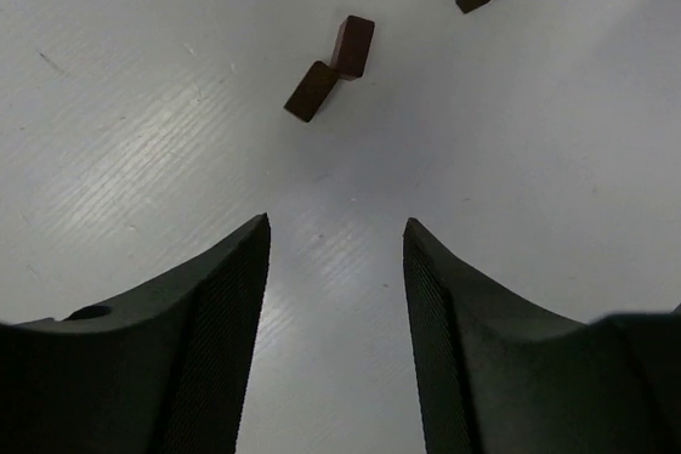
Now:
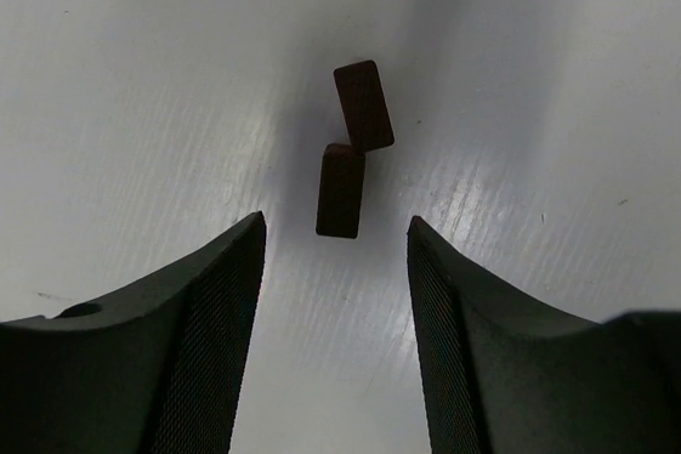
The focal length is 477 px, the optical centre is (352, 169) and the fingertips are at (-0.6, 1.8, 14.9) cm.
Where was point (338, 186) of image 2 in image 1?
[315, 83]
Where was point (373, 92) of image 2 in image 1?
[365, 41]
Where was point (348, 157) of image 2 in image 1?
[329, 71]
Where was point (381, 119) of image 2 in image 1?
[361, 60]
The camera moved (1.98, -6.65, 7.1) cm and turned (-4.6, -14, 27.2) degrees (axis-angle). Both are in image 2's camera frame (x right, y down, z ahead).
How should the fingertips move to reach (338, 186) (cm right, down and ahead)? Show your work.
Match in image 1: (315, 83)
Lens distortion: small
Without the rotation = (315, 83) rotated by (4.6, 14, -27.2) degrees = (383, 44)
Parallax in y = 44 - 186 = -142 px
Pixels from centre = 44 - 169 = -125 px
Depth = (focal length * move down - pixels from centre * move ahead) / parallax = (477 * (-6.65) - (-125) * 7.1) / (-142) = (-3172.05 - (-887.5)) / (-142) = -2284.55 / (-142) = 16.1 cm
Right of the camera = (x - centre x) * depth / focal length = (338 - 352) * 16.1 / 477 = -0.5 cm
Down from the camera = (y - centre y) * depth / focal length = (186 - 169) * 16.1 / 477 = 0.6 cm
From the fingertips = (right, down, depth) - fingertips = (-0.5, 0.6, 16.1) - (-0.6, 1.8, 14.9) = (0.1, -1.2, 1.2) cm
Between the fingers? no
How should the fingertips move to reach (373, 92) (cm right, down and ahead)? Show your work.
Match in image 1: (365, 41)
Lens distortion: small
Without the rotation = (365, 41) rotated by (4.6, 14, -27.2) degrees = (409, -22)
Parallax in y = -22 - 92 = -114 px
Pixels from centre = -22 - 169 = -191 px
Depth = (focal length * move down - pixels from centre * move ahead) / parallax = (477 * (-6.65) - (-191) * 7.1) / (-114) = (-3172.05 - (-1356.1)) / (-114) = -1815.95 / (-114) = 15.9 cm
Right of the camera = (x - centre x) * depth / focal length = (373 - 352) * 15.9 / 477 = 0.7 cm
Down from the camera = (y - centre y) * depth / focal length = (92 - 169) * 15.9 / 477 = -2.6 cm
From the fingertips = (right, down, depth) - fingertips = (0.7, -2.6, 15.9) - (-0.6, 1.8, 14.9) = (1.3, -4.4, 1.0) cm
Between the fingers? no
